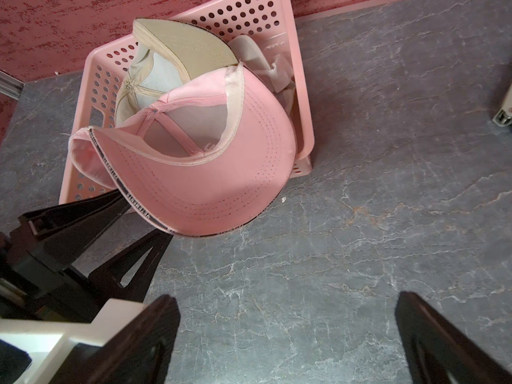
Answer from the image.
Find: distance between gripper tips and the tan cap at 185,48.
334 millimetres

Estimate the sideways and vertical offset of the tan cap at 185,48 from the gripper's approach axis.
left: 136 millimetres / up: 87 millimetres

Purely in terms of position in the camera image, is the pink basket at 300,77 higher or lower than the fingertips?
higher

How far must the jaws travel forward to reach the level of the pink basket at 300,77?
220 millimetres

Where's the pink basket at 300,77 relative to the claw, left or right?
right

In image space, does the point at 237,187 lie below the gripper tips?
no

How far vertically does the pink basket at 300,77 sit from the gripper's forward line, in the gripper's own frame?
up: 60 millimetres

